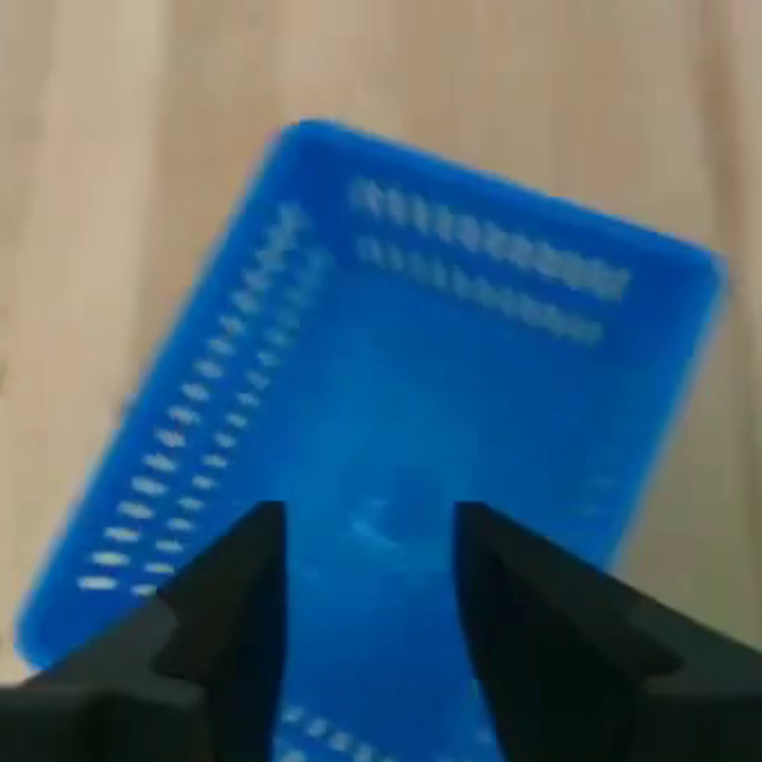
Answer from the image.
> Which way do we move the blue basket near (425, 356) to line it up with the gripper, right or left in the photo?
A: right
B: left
B
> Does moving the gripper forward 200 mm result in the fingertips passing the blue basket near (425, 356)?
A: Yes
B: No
A
